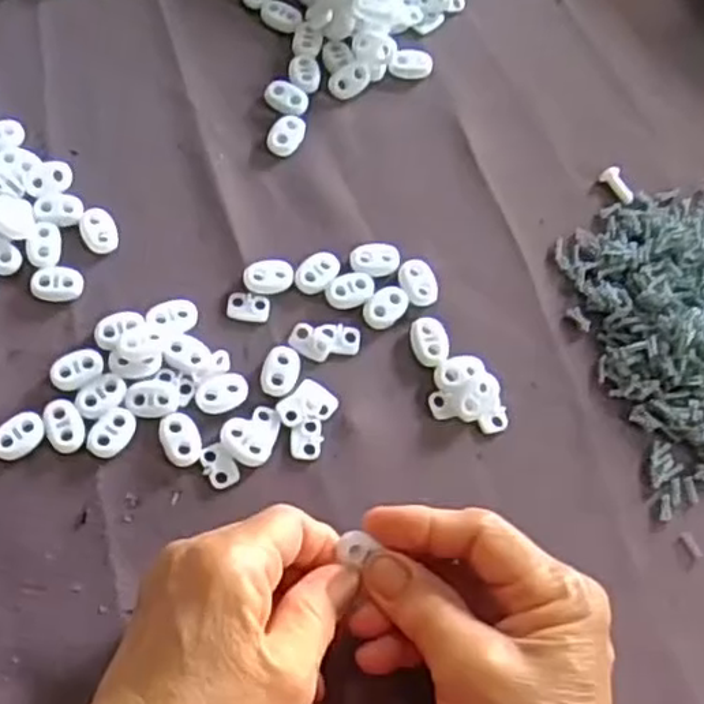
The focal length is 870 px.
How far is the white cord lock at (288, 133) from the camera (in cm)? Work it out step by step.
Edges: (285, 115), (285, 157)
True size ≈ 2.0 cm
Apparent size = 157 - 115 = 42 px
Depth = focal length · true size / apparent size = 870 · 2.0 / 42 = 41.4 cm
